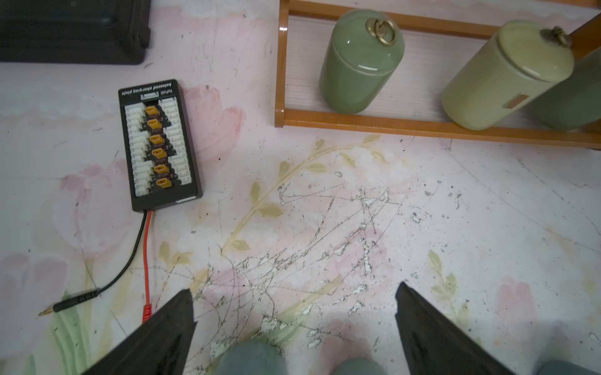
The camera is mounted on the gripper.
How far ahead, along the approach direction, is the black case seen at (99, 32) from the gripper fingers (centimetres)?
Approximately 21.1 cm

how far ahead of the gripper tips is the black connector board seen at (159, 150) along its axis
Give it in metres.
Approximately 0.162 m

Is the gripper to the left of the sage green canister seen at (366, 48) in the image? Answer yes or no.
Yes

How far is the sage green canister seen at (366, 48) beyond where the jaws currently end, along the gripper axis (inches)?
Approximately 6.6 in

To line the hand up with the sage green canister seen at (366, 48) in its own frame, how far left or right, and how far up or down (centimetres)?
Right by 6.6 cm, up by 10.3 cm

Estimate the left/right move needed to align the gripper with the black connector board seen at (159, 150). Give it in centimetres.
Left by 15.2 cm

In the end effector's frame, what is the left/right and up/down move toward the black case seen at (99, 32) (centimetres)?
Left by 21.4 cm, up by 12.2 cm

